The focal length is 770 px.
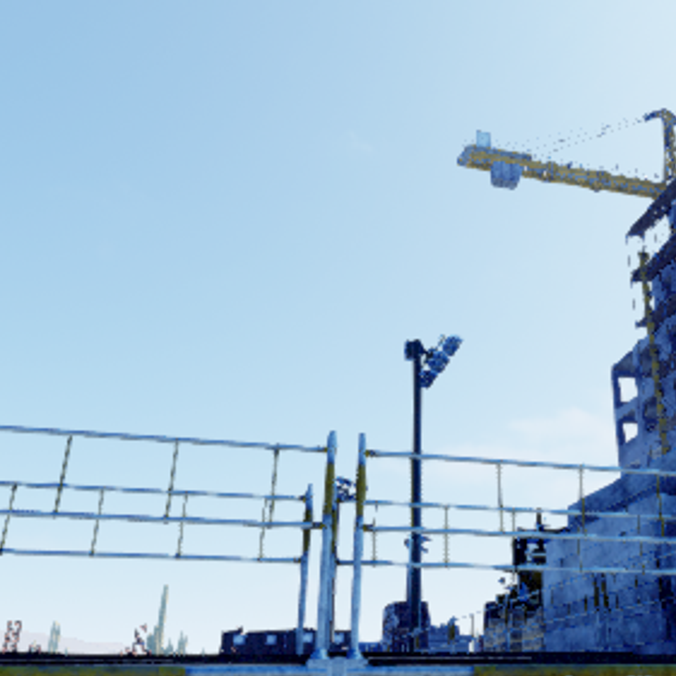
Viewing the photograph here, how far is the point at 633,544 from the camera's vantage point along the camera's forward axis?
1023 cm

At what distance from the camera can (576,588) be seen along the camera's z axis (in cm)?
1197

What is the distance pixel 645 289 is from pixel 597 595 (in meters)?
45.9

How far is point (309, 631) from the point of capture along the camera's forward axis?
7155 cm

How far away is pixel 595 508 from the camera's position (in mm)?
12909

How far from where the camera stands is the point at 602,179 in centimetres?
7415

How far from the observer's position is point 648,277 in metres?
55.3

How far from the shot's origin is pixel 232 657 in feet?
15.3

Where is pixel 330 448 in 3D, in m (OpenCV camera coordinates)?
(-0.01, 0.74, 5.16)

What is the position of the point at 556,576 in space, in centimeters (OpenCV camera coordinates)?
(384, 413, 1277)

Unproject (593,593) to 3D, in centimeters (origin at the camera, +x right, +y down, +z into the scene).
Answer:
(399, 397, 1135)

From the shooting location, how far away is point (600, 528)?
11.4 m

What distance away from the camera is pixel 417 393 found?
26685mm

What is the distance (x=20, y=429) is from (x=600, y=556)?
9025mm
